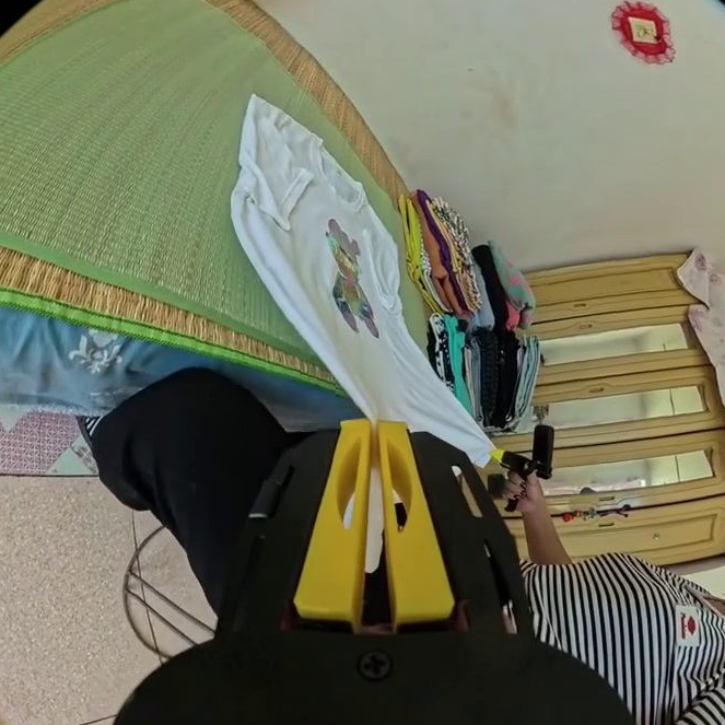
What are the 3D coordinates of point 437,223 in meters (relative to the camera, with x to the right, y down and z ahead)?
(0.297, -0.579, 1.199)

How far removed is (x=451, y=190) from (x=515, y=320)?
0.791 metres

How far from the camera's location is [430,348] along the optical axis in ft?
3.968

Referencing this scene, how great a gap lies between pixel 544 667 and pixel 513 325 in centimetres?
181.2

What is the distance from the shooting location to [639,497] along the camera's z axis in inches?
50.84

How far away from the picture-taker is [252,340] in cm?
42.2

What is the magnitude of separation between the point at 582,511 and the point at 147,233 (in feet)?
7.400

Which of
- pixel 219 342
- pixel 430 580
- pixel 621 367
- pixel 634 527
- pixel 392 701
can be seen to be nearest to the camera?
pixel 392 701

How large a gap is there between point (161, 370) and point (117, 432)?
10.6 cm

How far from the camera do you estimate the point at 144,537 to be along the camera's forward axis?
710 mm

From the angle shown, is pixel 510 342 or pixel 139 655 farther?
pixel 510 342

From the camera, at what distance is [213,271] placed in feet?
1.297

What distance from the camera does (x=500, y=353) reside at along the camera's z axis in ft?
5.041

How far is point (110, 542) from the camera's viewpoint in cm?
60.5

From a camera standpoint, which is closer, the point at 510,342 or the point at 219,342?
the point at 219,342

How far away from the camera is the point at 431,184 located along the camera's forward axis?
1463mm

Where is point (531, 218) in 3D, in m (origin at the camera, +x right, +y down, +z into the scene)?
(0.974, -0.906, 1.598)

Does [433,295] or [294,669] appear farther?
[433,295]

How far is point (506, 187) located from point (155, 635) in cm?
240.4

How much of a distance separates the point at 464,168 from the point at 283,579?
172.0cm

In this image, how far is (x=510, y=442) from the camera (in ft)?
6.122

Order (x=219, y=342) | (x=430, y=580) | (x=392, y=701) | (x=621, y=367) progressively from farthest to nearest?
(x=621, y=367) → (x=219, y=342) → (x=430, y=580) → (x=392, y=701)

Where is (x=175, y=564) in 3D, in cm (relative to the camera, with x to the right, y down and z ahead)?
(-64.3, 63.0, 76.1)
